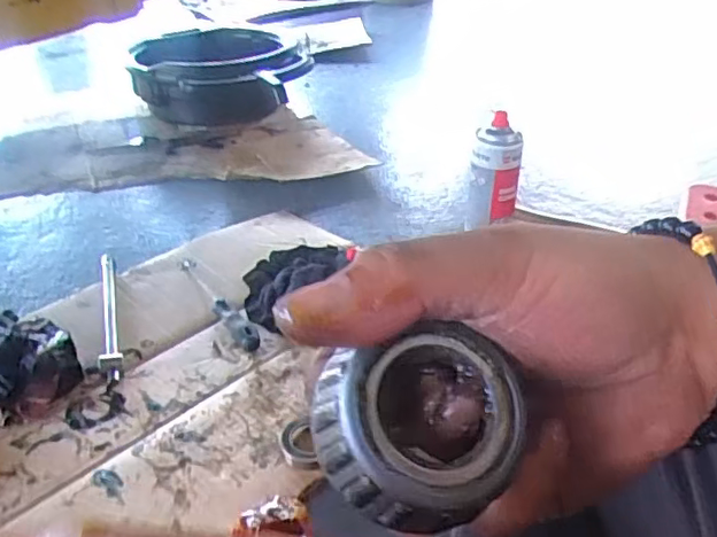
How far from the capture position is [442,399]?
0.172 m

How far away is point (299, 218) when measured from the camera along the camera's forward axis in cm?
109.3

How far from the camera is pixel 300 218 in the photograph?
109.1cm

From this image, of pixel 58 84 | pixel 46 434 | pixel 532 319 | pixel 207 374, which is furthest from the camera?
pixel 58 84

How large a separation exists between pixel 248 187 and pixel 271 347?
1.385 ft

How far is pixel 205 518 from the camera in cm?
60.8

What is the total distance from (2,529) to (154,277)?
1.312ft

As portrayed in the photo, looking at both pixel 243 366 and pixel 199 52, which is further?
pixel 199 52

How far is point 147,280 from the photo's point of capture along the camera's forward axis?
36.23 inches

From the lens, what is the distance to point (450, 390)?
6.75 inches

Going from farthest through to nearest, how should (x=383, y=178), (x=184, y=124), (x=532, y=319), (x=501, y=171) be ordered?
1. (x=184, y=124)
2. (x=383, y=178)
3. (x=501, y=171)
4. (x=532, y=319)

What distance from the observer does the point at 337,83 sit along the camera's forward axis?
1700 mm

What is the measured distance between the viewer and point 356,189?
1169mm

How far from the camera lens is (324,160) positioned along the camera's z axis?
1255 millimetres

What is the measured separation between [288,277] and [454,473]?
0.749 m

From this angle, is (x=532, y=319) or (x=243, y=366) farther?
(x=243, y=366)

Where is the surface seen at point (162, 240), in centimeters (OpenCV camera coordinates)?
(-31.2, -4.5, 106.6)

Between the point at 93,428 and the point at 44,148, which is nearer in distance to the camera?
the point at 93,428

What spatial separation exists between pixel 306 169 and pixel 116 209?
1.100 ft

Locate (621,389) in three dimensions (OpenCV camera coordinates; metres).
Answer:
(0.075, 0.035, 0.191)

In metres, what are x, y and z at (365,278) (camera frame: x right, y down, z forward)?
(0.002, 0.002, 0.161)

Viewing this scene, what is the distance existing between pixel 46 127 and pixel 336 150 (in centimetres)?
62.0
